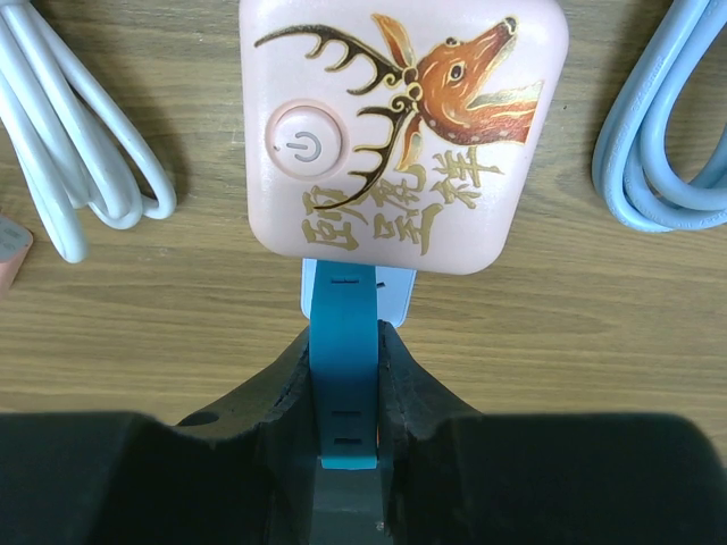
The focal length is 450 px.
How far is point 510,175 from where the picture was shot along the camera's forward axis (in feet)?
0.280

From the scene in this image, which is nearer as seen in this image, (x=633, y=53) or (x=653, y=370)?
(x=633, y=53)

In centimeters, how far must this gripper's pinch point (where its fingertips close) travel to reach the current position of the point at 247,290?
8.5

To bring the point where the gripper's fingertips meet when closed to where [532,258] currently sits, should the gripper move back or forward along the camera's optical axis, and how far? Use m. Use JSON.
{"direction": "forward", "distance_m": 0.050}

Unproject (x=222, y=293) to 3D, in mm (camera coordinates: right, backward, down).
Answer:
(-70, -218, 9)

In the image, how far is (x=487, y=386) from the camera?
0.251 m

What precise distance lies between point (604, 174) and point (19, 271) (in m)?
0.263

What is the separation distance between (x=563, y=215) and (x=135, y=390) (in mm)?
251

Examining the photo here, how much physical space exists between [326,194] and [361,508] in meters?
0.308

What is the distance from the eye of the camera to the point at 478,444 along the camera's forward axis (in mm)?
36

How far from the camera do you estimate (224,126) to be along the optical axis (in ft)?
0.556

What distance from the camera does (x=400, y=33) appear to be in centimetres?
7.2

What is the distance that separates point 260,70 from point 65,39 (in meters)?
0.124

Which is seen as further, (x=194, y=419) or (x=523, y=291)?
(x=523, y=291)

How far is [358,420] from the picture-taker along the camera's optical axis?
0.378 feet

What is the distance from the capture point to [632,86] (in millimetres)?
145

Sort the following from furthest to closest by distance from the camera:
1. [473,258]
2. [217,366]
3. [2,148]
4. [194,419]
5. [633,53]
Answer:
[217,366], [2,148], [633,53], [473,258], [194,419]

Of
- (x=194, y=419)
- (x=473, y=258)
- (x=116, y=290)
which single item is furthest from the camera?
(x=116, y=290)

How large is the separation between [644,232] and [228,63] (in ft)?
0.587

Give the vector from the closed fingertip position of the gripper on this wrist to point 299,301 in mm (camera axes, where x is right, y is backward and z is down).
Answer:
(-27, -70, -7)

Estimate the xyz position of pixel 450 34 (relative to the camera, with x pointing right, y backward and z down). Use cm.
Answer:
(1.4, -7.2, -3.9)

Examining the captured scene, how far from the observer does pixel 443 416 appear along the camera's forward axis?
0.248 ft

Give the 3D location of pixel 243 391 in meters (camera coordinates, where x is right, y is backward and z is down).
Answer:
(-0.025, -0.091, 0.023)

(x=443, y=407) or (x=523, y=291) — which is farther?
(x=523, y=291)

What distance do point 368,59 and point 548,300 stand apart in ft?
0.557

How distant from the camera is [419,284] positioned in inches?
8.28

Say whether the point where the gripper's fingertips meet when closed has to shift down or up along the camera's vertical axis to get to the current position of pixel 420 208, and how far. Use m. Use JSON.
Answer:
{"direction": "up", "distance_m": 0.033}
